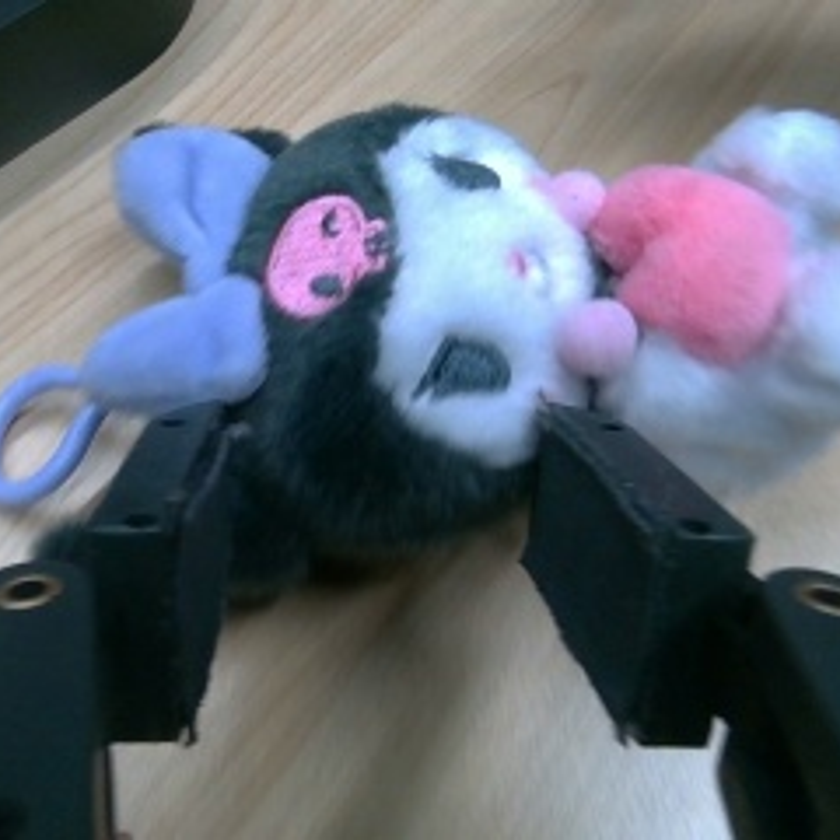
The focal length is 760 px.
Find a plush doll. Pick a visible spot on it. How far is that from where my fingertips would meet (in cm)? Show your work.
Where the fingertips would meet: pixel (376, 471), depth ≈ 11.4 cm
Plush doll: pixel (390, 313), depth ≈ 8.9 cm
Forward = object depth - fingertip depth = 8.9 - 11.4 = -2.5 cm
Right of the fingertips ≈ 0.0 cm
Down from the fingertips ≈ -2.0 cm
Straight-line distance = sqrt(forward^2 + right^2 + down^2) = sqrt((-2.5)^2 + 0.0^2 + (-2.0)^2) = 3.2 cm
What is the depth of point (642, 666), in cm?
7.0
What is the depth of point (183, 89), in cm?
20.0
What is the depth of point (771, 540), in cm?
13.0
